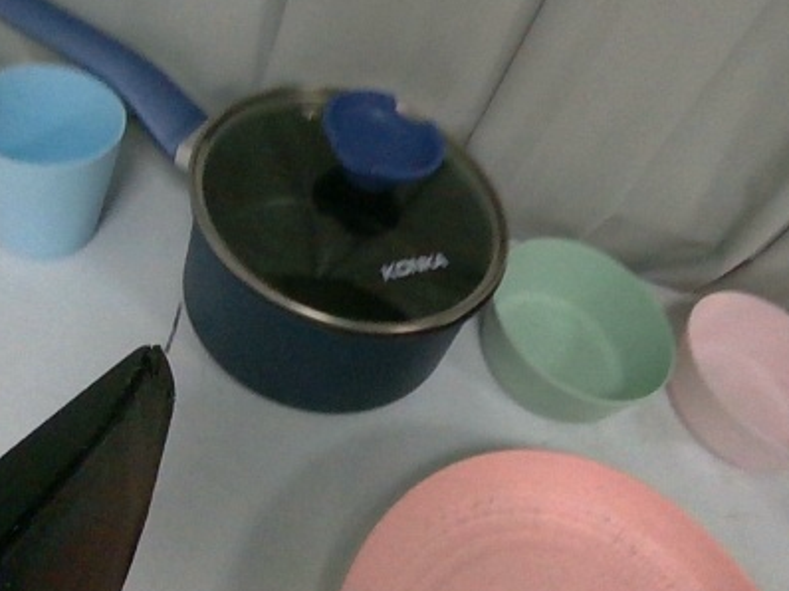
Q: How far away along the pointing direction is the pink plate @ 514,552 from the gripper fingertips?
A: 167 millimetres.
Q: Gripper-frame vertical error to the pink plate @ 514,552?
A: Down by 277 millimetres.
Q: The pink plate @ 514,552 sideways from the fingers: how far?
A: Right by 44 millimetres.
